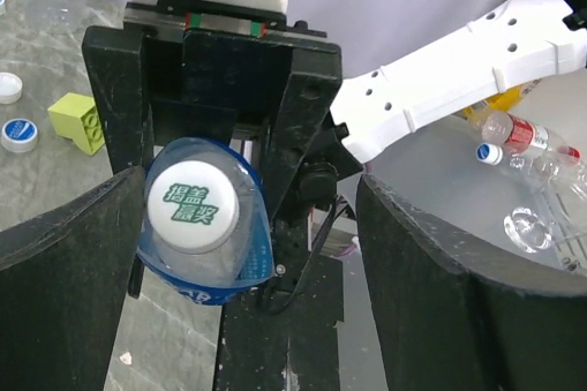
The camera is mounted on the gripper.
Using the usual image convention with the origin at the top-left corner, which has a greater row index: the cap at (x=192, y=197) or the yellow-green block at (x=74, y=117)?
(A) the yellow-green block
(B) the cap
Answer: B
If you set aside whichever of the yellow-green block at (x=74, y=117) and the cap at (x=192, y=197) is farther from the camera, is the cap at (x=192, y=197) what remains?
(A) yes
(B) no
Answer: A
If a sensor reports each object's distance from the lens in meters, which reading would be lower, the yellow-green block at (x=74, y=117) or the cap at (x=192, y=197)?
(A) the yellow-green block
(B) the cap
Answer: B
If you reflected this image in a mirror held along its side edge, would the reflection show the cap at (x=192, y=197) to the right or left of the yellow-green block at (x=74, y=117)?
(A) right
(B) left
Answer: B
